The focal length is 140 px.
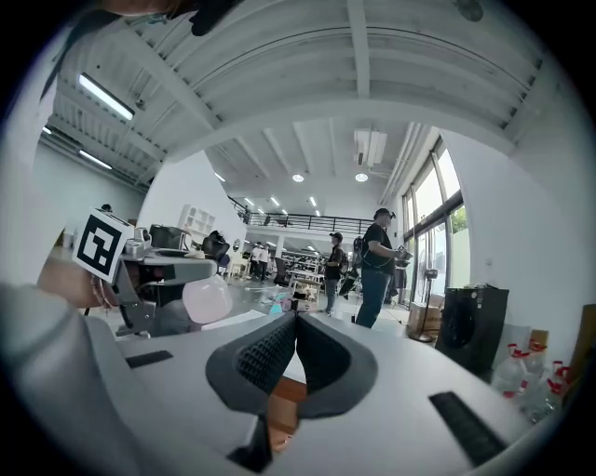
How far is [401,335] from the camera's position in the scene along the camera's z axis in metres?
1.757

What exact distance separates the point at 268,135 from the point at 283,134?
614 mm

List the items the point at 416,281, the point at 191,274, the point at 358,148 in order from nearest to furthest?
the point at 191,274
the point at 416,281
the point at 358,148

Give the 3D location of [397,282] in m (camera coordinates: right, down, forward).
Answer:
(3.439, 1.444, 4.196)

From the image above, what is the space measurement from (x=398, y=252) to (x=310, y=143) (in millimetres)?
5852

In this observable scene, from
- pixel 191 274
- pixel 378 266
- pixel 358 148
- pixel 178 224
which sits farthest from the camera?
pixel 358 148

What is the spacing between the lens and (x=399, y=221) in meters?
5.212

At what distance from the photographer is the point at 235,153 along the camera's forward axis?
5.993 meters

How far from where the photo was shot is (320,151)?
5574mm

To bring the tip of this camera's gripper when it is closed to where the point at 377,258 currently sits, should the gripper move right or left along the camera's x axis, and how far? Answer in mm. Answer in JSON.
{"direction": "right", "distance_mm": 933}

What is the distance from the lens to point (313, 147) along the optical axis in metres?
5.451

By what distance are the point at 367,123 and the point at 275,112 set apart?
4460 mm

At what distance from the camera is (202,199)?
365.0cm

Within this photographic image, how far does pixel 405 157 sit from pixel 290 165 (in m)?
5.179

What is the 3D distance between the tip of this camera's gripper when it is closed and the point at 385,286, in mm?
1754

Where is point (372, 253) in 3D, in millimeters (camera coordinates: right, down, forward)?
(887, 150, 1551)

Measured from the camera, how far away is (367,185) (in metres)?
6.742

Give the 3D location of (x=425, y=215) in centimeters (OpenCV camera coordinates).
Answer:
(405.1, -81.8, 355.2)

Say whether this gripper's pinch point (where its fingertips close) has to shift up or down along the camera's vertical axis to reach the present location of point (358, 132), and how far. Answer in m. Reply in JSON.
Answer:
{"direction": "up", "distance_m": 3.625}

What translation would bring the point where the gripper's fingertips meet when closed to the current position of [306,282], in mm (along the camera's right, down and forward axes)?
(127, 527, 1806)

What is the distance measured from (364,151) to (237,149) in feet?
18.265

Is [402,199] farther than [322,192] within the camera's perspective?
No

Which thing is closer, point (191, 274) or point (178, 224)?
point (191, 274)

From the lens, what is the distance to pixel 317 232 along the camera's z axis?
6670 mm

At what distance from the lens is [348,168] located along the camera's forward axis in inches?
239.56

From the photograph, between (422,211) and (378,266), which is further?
(422,211)

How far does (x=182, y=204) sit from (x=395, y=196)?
806.5cm
